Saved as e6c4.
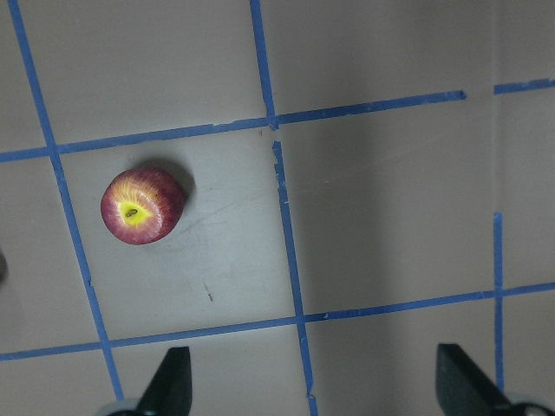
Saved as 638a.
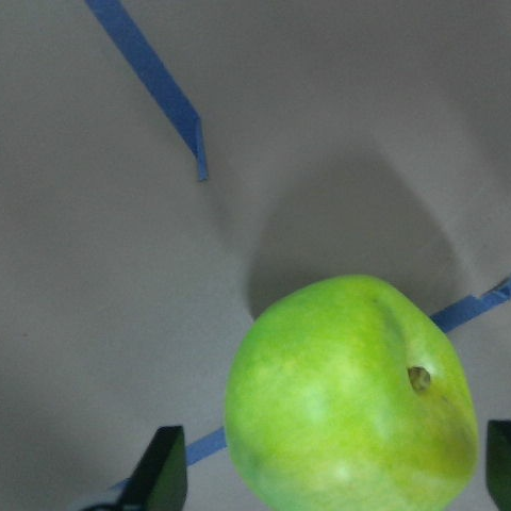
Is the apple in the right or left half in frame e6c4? left
